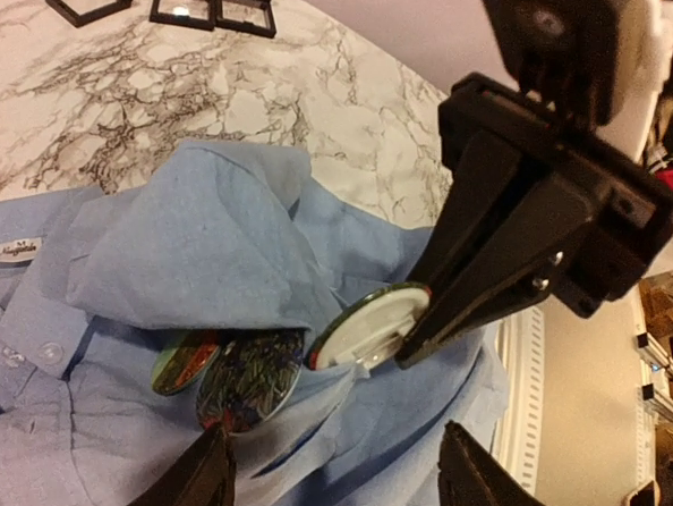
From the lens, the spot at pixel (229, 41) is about 14 in away.
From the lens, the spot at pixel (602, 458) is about 16 in away.
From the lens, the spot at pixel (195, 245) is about 5 in away.
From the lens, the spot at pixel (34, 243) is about 7 in away.
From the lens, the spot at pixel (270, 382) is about 4 in away.
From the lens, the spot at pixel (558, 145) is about 4 in away.
